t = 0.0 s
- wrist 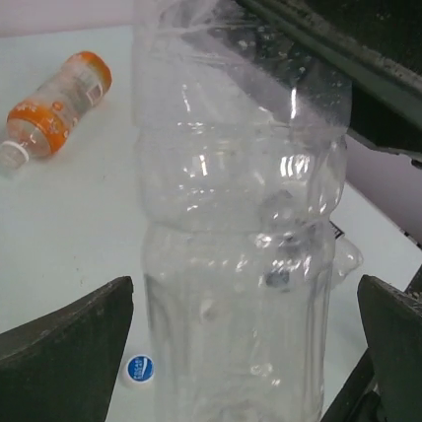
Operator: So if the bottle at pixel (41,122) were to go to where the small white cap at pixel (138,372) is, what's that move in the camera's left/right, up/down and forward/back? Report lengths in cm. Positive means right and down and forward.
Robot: 13.3, 26.5, -6.8
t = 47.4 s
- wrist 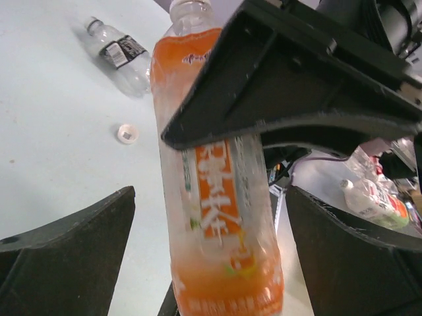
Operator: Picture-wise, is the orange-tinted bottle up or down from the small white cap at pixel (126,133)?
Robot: down
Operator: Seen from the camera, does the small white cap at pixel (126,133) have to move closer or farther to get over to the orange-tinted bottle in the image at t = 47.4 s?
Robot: closer
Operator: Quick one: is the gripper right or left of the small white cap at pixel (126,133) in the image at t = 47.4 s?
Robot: right
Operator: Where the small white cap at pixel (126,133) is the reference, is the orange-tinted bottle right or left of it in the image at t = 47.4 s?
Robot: right
